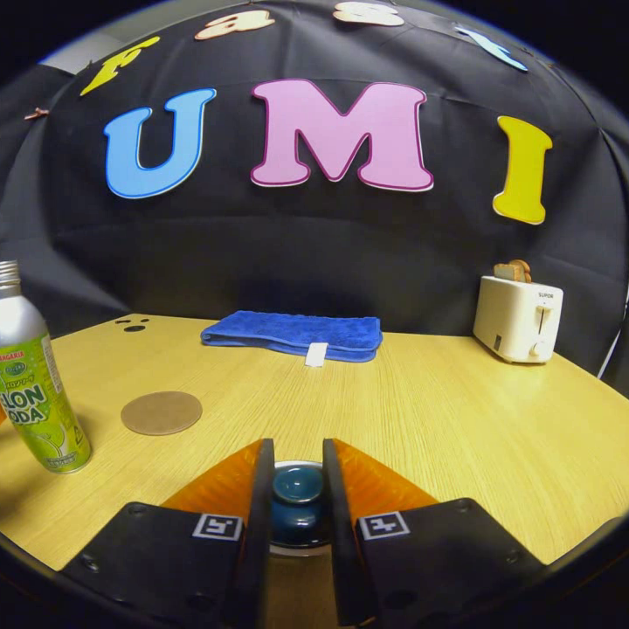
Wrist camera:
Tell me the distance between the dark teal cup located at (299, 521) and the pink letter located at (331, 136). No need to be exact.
about 65 centimeters
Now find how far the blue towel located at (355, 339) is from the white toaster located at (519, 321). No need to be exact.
about 34 centimeters
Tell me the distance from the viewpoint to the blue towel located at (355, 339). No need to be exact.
about 56 centimeters
